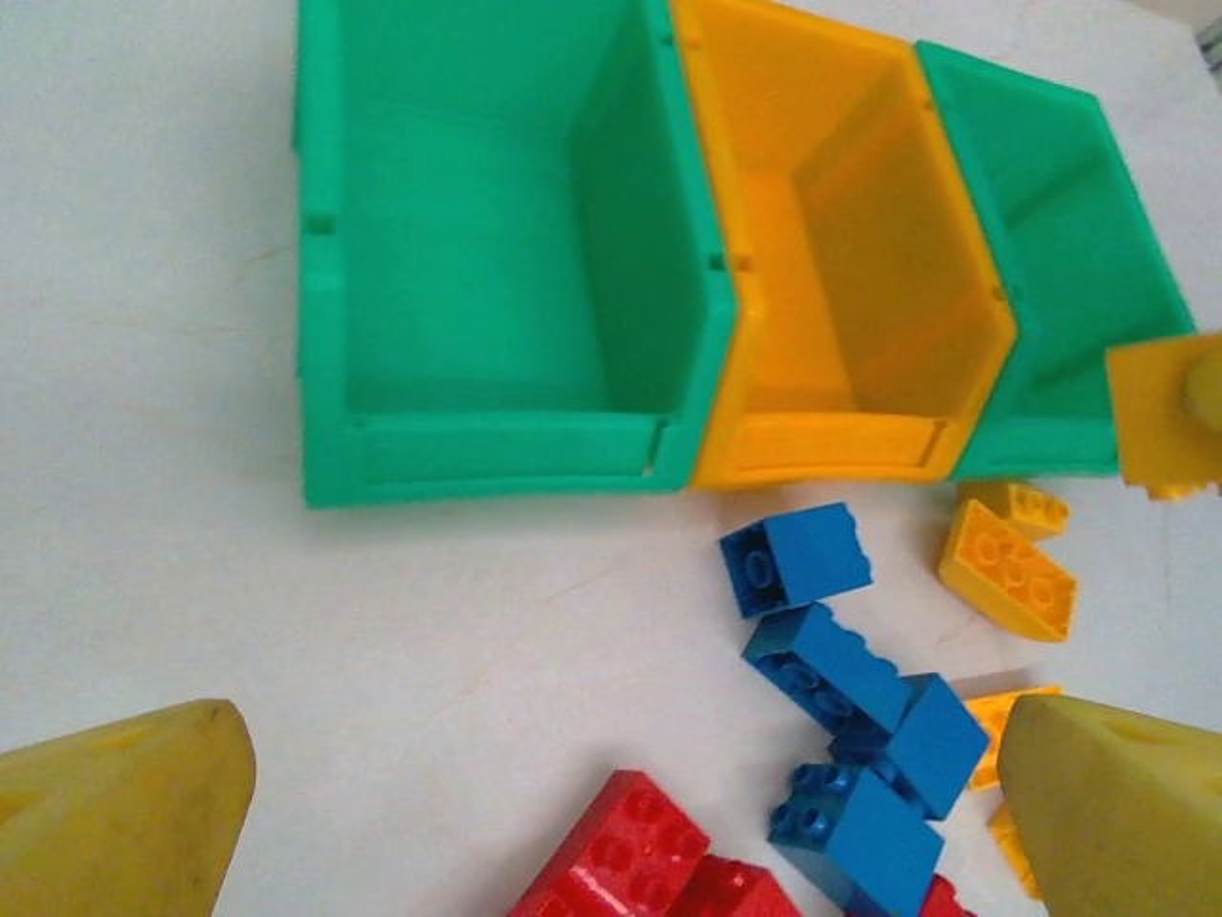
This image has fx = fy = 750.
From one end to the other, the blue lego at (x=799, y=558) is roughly 5 centimeters.
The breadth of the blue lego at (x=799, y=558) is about 3 centimeters.
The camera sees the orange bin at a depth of 32 centimeters.
